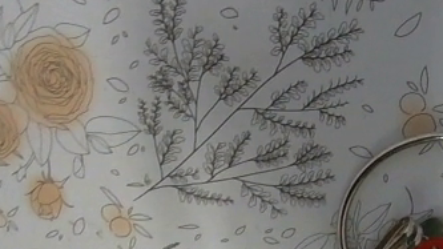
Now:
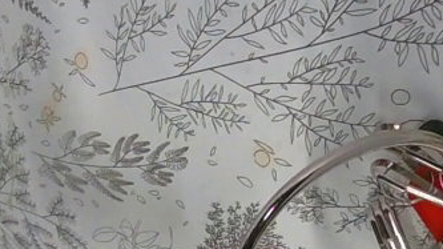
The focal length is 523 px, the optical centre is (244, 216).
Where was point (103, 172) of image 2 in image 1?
out of view
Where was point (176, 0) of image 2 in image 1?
out of view
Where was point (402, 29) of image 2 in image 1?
out of view
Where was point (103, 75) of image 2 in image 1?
out of view
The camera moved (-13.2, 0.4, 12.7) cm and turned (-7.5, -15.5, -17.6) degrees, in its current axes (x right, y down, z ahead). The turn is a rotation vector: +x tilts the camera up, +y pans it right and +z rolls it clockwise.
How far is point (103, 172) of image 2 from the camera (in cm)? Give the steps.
Match in image 1: out of view, so can't triangulate
Depth by eye: about 26.9 cm
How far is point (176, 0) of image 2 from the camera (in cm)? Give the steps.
Match in image 1: out of view, so can't triangulate
Depth by eye: about 21.4 cm
